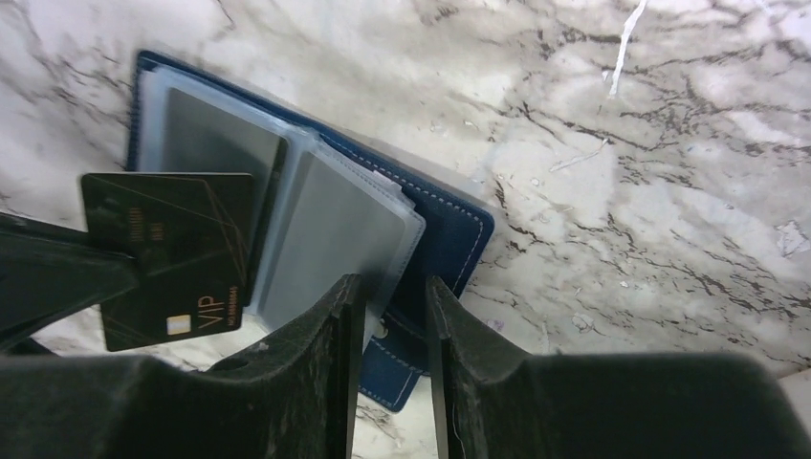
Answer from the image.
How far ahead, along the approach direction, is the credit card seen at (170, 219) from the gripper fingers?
About 2.1cm, forward only.
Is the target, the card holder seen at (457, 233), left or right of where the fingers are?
Right, that's it.
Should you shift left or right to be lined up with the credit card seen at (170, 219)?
It's left for the credit card seen at (170, 219).
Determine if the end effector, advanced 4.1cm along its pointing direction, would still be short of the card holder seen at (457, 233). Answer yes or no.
No.
